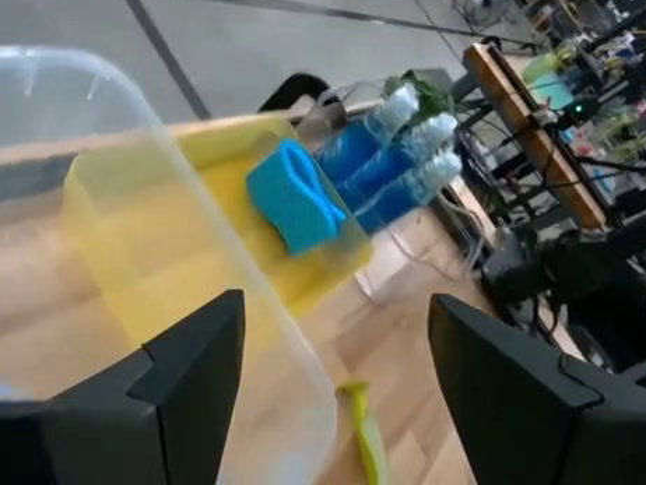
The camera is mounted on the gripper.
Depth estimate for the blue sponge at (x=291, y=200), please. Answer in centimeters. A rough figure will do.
48

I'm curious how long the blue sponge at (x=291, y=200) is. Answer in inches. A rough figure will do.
4

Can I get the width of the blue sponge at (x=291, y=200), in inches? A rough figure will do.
3

